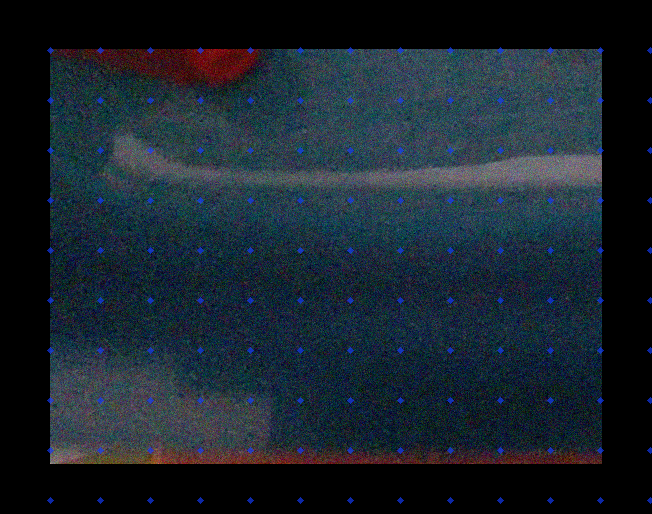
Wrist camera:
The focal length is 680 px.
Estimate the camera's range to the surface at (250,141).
That's 100 mm.

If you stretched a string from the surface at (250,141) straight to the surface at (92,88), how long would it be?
Around 26 mm.

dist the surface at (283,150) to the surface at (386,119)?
approx 16 mm

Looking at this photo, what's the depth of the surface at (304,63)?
It's about 100 mm away.

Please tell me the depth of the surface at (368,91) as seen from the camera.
It's about 98 mm away.

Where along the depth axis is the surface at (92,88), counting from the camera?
The surface at (92,88) sits about 105 mm away.

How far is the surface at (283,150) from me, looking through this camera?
That's 99 mm.

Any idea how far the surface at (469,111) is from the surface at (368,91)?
It comes to 15 mm.

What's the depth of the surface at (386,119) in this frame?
I'd say 97 mm.

